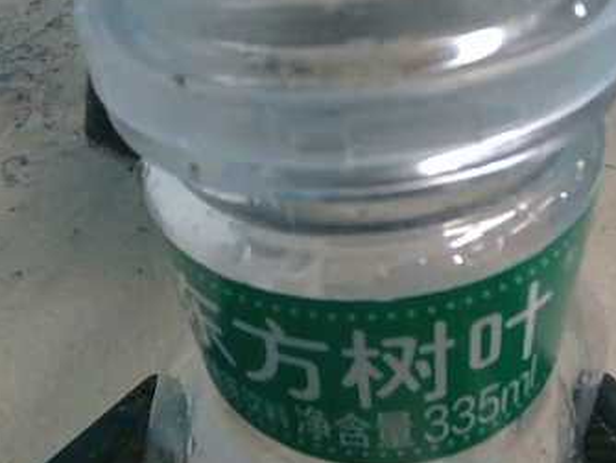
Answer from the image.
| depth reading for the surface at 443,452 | 8 centimetres |
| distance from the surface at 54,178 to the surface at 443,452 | 24 centimetres |
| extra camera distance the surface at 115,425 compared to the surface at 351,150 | 2 centimetres |
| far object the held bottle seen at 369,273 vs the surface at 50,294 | The surface at 50,294 |
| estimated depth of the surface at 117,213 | 27 centimetres |
